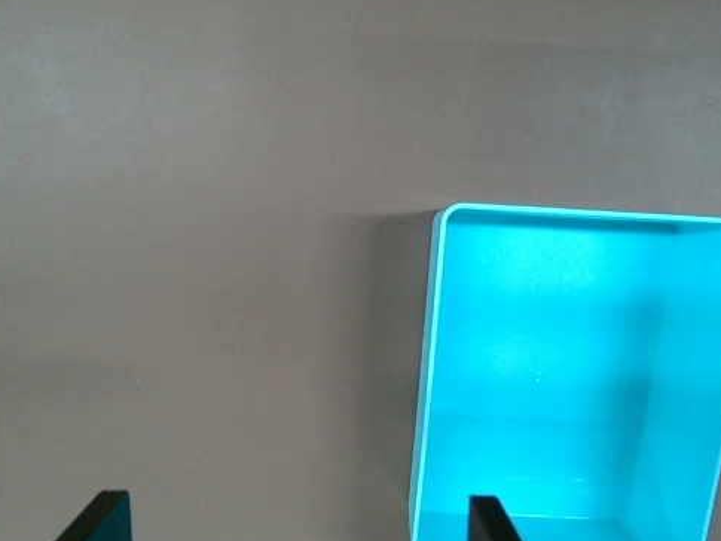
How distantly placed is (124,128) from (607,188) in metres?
0.408

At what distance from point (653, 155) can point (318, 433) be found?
0.376 m

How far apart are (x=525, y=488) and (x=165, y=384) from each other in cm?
34.8

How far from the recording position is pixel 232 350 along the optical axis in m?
0.507

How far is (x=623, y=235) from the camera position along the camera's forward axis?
501 millimetres

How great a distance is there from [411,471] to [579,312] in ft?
0.688

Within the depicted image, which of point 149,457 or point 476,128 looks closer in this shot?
point 476,128

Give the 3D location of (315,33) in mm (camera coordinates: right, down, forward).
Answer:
(-36, -191, 470)

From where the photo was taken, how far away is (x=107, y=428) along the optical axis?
20.30 inches

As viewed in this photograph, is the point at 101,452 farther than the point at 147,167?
Yes

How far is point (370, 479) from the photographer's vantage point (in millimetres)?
529

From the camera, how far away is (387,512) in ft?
1.754

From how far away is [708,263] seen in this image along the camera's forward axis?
0.463 meters

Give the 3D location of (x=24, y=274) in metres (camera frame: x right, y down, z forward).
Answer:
(-0.295, 0.003, 0.493)

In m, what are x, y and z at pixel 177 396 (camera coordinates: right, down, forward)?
(-0.166, 0.114, 0.512)

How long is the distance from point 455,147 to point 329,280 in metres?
0.154

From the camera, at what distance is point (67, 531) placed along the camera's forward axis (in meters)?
0.122

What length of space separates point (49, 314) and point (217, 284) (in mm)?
154

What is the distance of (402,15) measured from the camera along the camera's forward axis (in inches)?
18.50

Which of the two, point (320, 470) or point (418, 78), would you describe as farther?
point (320, 470)

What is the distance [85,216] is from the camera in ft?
1.597
